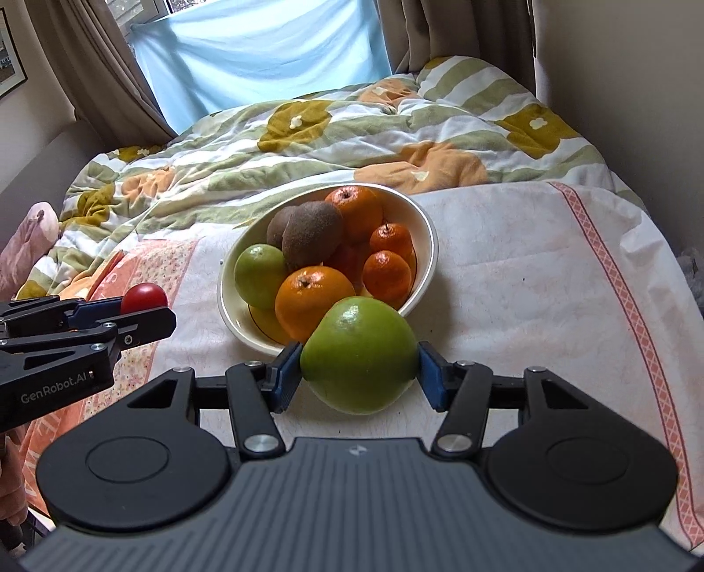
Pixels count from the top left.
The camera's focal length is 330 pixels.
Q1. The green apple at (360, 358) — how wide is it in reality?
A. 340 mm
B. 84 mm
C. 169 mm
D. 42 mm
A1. D.

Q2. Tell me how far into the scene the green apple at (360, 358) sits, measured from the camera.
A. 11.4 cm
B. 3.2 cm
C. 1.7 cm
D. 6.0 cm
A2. A.

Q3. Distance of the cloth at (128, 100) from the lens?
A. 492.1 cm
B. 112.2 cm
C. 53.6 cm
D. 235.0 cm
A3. B.

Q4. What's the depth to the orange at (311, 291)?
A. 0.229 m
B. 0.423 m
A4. A.

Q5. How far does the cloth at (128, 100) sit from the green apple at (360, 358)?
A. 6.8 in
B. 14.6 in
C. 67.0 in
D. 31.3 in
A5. C.

